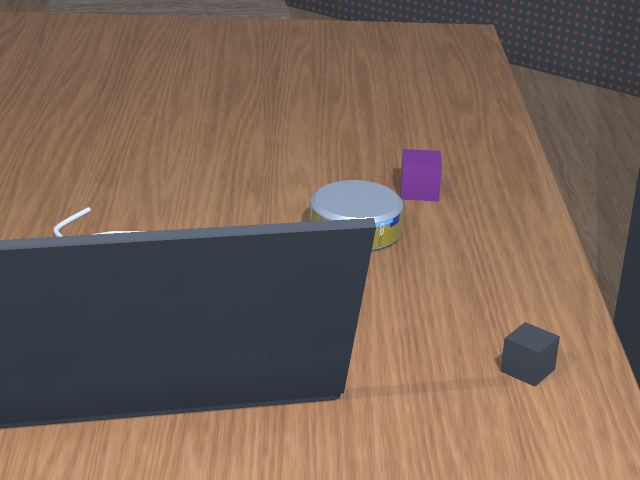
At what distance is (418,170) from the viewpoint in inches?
47.66

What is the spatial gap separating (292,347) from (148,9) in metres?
1.518

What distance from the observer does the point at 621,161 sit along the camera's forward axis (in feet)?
9.404

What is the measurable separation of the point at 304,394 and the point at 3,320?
0.234 metres

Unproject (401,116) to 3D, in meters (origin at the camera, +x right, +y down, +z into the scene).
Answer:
(0.092, -0.139, 1.410)

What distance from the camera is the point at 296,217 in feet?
3.892

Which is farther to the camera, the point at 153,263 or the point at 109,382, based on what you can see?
the point at 109,382

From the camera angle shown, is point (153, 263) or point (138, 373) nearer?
point (153, 263)

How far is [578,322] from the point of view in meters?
1.037

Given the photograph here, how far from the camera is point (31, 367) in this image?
839mm

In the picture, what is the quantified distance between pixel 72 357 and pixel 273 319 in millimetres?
137

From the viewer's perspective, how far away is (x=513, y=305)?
1.058 metres

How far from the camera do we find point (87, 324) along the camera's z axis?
81.3 cm

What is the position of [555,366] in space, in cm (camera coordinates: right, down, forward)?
(18.3, 9.8, 97.4)

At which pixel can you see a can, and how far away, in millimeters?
(360, 206), 1133 millimeters

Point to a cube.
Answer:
(420, 175)

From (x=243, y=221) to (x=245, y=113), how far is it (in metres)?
0.260

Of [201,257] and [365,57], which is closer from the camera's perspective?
[201,257]

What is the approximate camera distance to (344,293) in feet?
2.733
